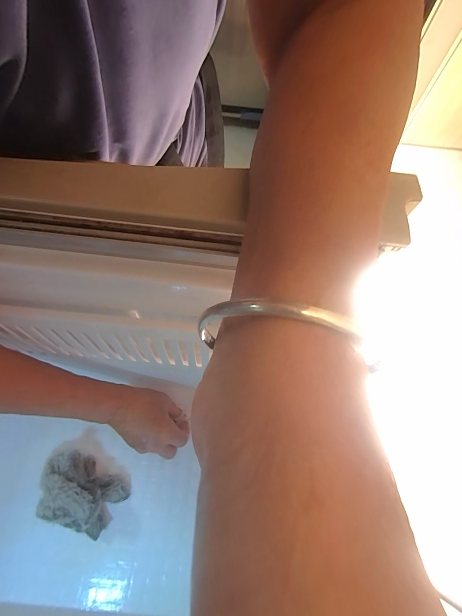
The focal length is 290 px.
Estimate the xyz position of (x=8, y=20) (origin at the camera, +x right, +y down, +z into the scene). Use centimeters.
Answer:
(-9.6, -12.4, 12.3)

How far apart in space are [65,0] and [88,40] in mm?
17

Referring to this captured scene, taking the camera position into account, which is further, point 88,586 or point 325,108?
point 88,586

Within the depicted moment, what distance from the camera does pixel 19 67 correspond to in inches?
5.41

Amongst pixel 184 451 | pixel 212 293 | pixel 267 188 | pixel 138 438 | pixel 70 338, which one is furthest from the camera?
pixel 184 451

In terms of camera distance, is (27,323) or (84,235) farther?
(27,323)

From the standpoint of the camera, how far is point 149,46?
0.180 meters

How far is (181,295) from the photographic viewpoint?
0.246m

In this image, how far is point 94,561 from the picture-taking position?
1.239 ft

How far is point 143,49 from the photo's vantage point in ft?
0.587

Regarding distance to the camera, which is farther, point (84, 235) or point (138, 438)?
point (138, 438)

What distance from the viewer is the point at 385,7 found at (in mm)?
140

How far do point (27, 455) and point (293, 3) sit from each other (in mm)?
584

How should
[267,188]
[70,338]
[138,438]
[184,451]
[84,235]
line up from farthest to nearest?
[184,451]
[138,438]
[70,338]
[84,235]
[267,188]

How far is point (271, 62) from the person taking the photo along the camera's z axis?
7.17 inches

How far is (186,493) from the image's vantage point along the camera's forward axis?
0.407 m

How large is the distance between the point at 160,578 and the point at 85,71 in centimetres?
52.5

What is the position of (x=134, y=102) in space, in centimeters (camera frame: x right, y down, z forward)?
(-6.9, -14.6, 20.4)

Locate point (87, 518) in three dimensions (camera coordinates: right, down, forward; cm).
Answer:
(-17.5, 25.5, 34.7)

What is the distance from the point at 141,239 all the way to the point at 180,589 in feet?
1.448

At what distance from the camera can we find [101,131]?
193mm

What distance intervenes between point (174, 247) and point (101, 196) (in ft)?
0.180

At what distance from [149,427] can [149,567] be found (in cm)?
19.1
